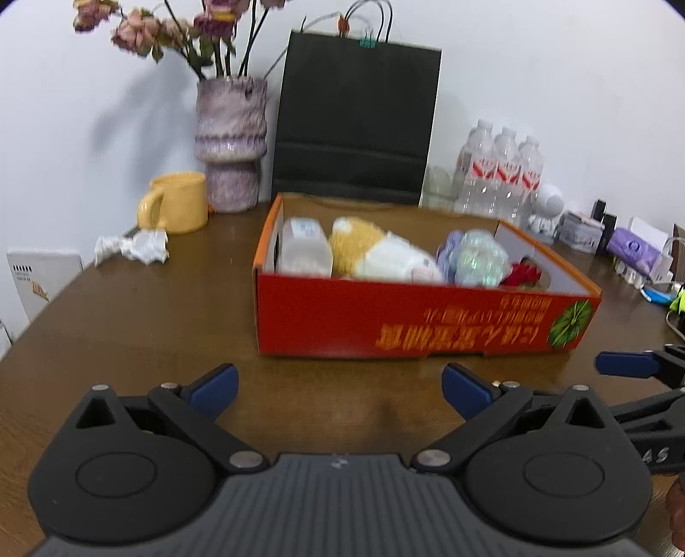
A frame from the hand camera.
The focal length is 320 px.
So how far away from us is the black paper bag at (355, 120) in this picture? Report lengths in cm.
46.5 cm
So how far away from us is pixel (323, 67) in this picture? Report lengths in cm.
42.1 cm
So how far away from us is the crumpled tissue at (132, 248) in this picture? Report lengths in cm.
35.0 cm
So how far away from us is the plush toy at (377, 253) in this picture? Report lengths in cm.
29.3 cm
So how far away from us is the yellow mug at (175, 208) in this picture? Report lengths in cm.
41.8 cm
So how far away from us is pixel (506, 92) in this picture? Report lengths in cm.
52.3 cm
